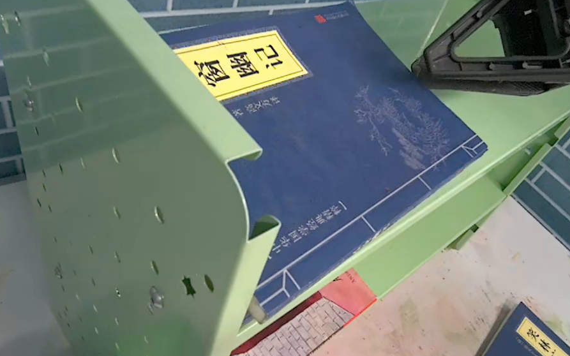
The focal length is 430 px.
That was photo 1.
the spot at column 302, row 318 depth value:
13.5 in.
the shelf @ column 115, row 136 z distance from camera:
6.2 in.
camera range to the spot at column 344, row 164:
8.1 in.
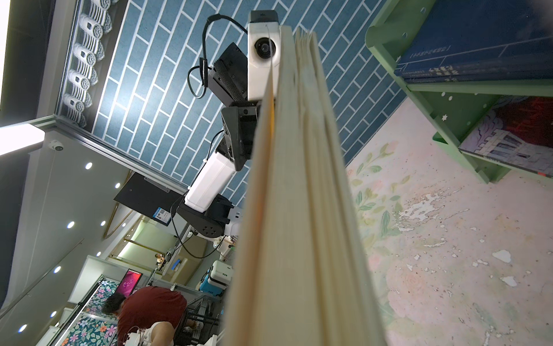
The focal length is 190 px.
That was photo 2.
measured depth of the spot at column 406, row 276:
16.0 in.
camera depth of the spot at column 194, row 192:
15.6 in.
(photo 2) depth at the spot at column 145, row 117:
26.2 in.
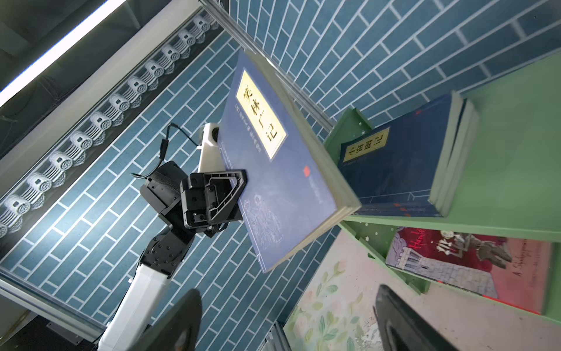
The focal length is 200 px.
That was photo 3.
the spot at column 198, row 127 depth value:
28.2 in.
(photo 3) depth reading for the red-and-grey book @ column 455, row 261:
11.4 in.
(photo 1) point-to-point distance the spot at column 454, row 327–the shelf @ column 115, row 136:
20.6 in.
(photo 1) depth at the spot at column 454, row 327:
21.6 in.
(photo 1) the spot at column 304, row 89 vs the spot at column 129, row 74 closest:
The spot at column 129, row 74.
